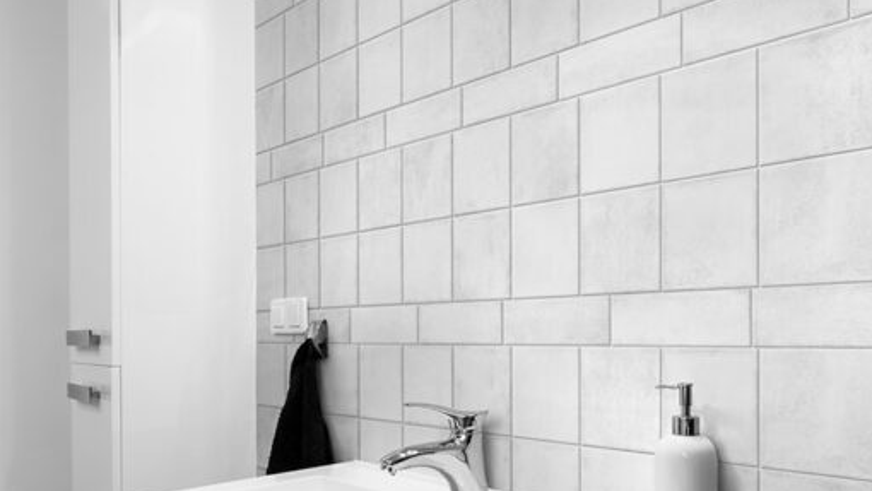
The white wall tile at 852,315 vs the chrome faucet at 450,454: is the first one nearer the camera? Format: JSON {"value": true}
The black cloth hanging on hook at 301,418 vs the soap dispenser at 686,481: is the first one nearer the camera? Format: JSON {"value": false}
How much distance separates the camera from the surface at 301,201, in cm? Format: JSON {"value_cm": 148.6}
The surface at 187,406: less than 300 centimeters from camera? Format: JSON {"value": true}
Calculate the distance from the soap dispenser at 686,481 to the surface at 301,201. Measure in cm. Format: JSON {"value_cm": 95.6}
